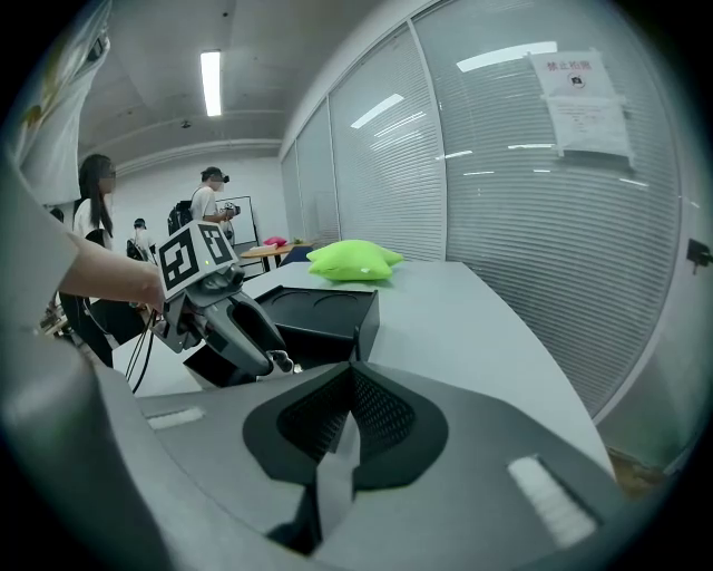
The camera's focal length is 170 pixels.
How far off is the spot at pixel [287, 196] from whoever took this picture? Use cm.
I'd estimate 281 cm.
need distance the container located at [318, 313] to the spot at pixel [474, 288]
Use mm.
462 mm or so.
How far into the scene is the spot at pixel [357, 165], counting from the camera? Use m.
Maybe 1.17 m.
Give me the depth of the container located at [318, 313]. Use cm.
Somewhere near 27 cm.
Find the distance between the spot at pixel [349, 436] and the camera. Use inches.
6 in from the camera.
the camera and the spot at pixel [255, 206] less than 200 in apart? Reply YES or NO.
YES
